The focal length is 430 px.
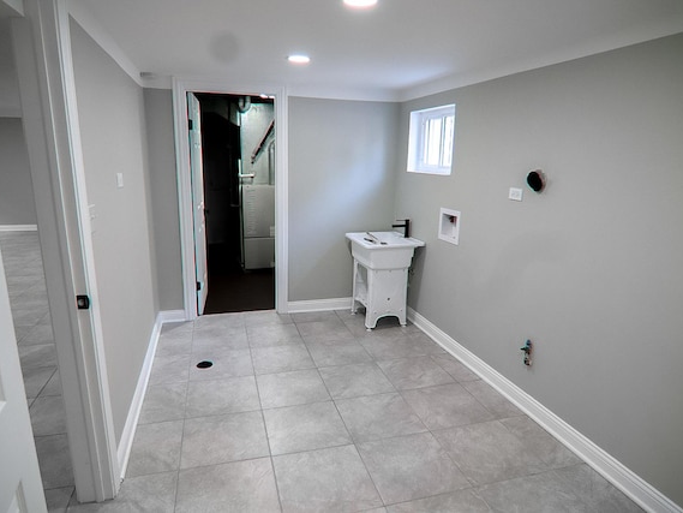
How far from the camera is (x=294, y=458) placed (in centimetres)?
221

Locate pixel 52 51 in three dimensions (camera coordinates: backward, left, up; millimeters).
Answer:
(-1437, 976, 692)

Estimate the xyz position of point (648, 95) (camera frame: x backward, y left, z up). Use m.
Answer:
(-1.91, -1.34, 0.70)

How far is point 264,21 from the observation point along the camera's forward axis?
1952 mm

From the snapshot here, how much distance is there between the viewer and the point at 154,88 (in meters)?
3.46

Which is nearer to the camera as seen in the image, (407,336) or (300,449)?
(300,449)

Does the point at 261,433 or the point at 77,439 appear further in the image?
the point at 261,433

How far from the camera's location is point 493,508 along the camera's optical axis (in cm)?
193

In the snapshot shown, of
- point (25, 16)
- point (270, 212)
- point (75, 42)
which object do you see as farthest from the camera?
point (270, 212)

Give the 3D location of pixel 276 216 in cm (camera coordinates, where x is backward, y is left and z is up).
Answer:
(-402, 61, 37)

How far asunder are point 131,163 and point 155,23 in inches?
41.9

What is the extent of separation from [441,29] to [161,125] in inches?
97.9

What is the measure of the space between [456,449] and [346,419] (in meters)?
0.64

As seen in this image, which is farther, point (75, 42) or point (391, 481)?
point (391, 481)

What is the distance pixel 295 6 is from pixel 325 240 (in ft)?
8.56

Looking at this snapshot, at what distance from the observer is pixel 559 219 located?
7.78 feet

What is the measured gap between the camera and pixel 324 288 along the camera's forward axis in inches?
170

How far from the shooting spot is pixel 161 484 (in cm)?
200

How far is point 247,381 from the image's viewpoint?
9.69 feet

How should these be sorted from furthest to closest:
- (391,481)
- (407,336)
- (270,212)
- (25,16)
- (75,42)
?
(270,212)
(407,336)
(391,481)
(75,42)
(25,16)

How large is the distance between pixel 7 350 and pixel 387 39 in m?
2.07

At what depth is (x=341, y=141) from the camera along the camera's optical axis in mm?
4024

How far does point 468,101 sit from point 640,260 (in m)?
1.69
